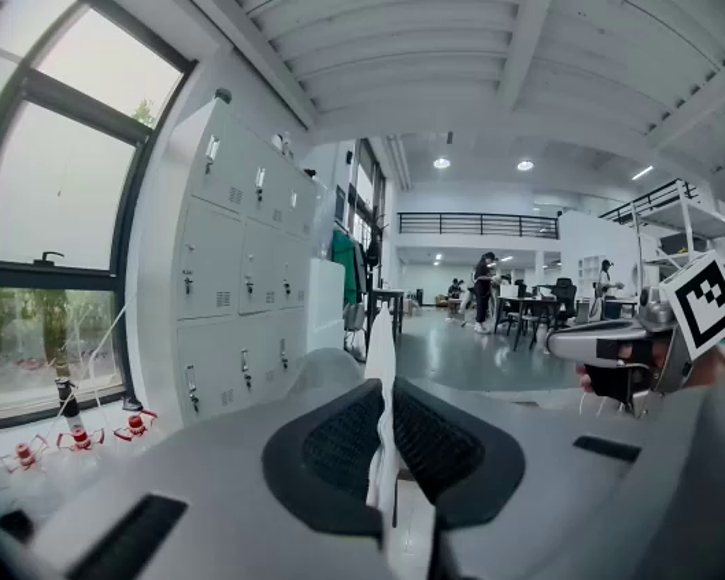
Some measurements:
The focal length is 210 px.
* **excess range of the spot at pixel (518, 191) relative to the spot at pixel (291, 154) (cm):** 339
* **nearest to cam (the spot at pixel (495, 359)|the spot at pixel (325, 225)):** spot at pixel (325, 225)
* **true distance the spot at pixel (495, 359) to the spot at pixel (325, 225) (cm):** 242
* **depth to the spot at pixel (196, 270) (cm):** 69
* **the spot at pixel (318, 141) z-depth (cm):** 194
